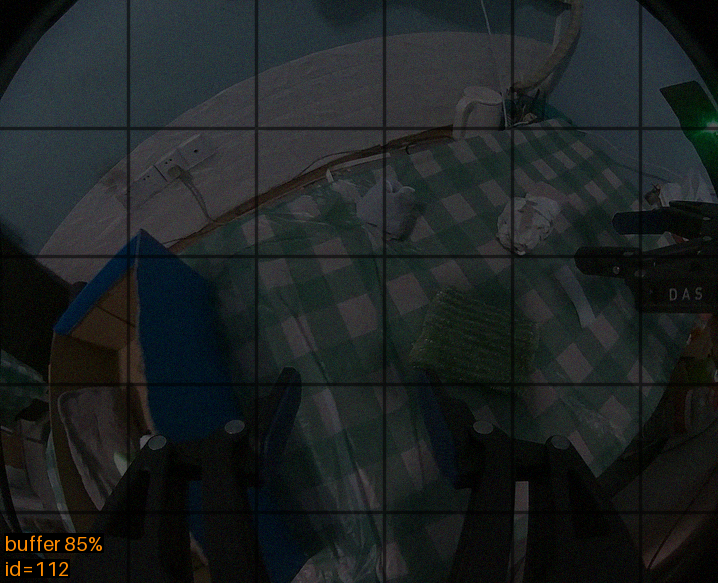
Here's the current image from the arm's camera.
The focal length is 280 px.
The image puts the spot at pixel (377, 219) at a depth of twenty-three centimetres.
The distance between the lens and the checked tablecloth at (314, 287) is twenty-five centimetres.
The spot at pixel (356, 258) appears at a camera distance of twenty-six centimetres.
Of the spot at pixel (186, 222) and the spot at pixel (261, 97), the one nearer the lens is the spot at pixel (261, 97).
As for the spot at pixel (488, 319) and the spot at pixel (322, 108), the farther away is the spot at pixel (322, 108).
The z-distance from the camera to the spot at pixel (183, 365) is seventeen centimetres.
